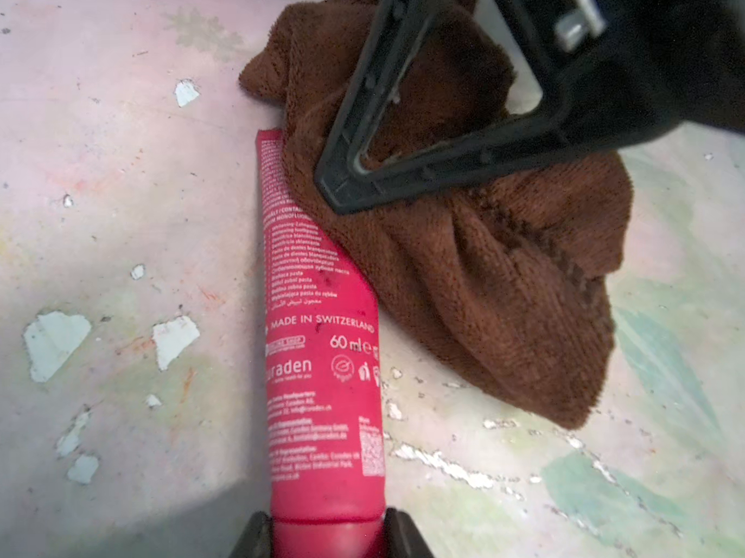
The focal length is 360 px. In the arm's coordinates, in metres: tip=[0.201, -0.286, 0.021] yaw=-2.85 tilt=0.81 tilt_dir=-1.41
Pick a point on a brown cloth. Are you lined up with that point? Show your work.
Brown cloth: at (485, 277)
Spot straight below the gripper: (329, 514)
Gap right in the picture ≈ 0.038 m
Gap up in the picture ≈ 0.054 m
Picture right, in the arm's axes = (cos(yaw), sin(yaw)) = (cos(-2.85), sin(-2.85)) = (-0.958, -0.287)
Picture up, in the arm's axes = (-sin(yaw), cos(yaw)) = (0.287, -0.958)
Move = gap right * picture right + gap up * picture up = 0.038 * (-0.958, -0.287) + 0.054 * (0.287, -0.958) = (-0.021, -0.063) m
Goal = tip + move = (0.201, -0.286) + (-0.021, -0.063) = (0.180, -0.349) m
Length of the move = sqrt((-0.021)^2 + (-0.063)^2) = 0.066 m
Lined up (within 0.02 m)? 0.066 >= 0.02, so no
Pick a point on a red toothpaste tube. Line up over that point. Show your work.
Red toothpaste tube: at (322, 366)
Spot straight below the gripper: (329, 514)
Gap right in the picture ≈ -0.004 m
Gap up in the picture ≈ 0.033 m
Picture right, in the arm's axes = (cos(yaw), sin(yaw)) = (cos(-2.85), sin(-2.85)) = (-0.958, -0.287)
Picture up, in the arm's axes = (-sin(yaw), cos(yaw)) = (0.287, -0.958)
Move = gap right * picture right + gap up * picture up = -0.004 * (-0.958, -0.287) + 0.033 * (0.287, -0.958) = (0.013, -0.030) m
Goal = tip + move = (0.201, -0.286) + (0.013, -0.030) = (0.214, -0.316) m
Length of the move = sqrt(0.013^2 + (-0.030)^2) = 0.033 m
Lined up before the move (within 0.02 m)? 0.033 >= 0.02, so no
